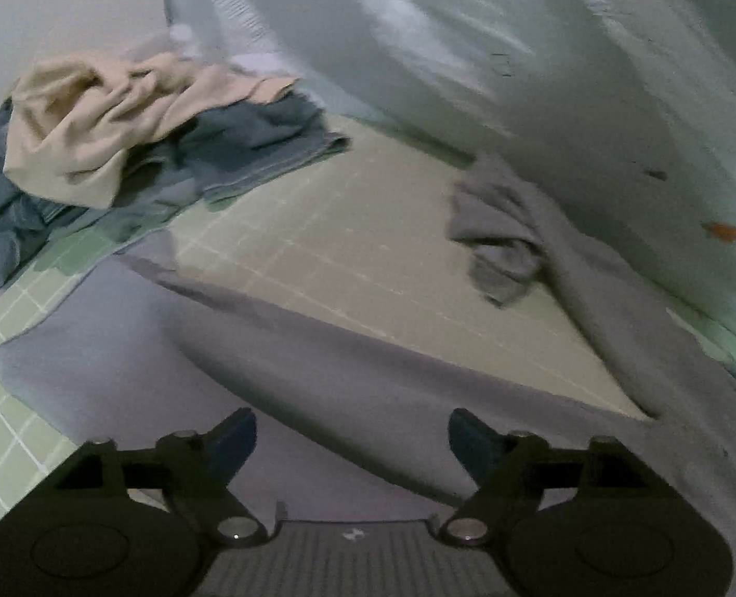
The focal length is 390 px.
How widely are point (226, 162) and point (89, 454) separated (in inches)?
14.23

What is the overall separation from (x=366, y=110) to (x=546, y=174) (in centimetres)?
26.1

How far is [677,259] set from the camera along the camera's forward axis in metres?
0.38

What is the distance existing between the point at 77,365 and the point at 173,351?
8.2 cm

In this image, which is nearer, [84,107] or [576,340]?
[84,107]

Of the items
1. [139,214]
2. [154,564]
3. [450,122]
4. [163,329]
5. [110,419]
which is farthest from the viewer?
[450,122]

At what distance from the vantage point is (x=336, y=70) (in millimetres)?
476

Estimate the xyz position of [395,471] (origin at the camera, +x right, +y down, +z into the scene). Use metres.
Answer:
(0.018, 0.110, 0.231)

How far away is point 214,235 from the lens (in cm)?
33.5

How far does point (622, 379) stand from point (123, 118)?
51.6 cm

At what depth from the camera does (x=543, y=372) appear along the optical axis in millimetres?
308

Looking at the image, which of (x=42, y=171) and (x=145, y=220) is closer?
(x=42, y=171)

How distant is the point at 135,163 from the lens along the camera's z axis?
0.29 metres

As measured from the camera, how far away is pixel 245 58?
509 mm

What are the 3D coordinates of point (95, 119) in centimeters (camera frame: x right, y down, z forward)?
(-21.3, -14.8, 22.8)

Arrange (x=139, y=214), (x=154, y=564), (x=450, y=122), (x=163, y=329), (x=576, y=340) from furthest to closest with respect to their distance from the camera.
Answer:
1. (x=450, y=122)
2. (x=576, y=340)
3. (x=139, y=214)
4. (x=163, y=329)
5. (x=154, y=564)

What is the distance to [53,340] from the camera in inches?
9.24

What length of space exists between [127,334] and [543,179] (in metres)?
0.47

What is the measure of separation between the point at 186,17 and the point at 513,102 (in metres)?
0.56

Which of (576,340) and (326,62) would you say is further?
(326,62)

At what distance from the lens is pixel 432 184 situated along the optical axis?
45.2cm

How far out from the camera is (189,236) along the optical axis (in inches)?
12.94

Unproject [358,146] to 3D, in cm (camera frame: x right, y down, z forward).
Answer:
(-1.0, -19.8, 47.8)
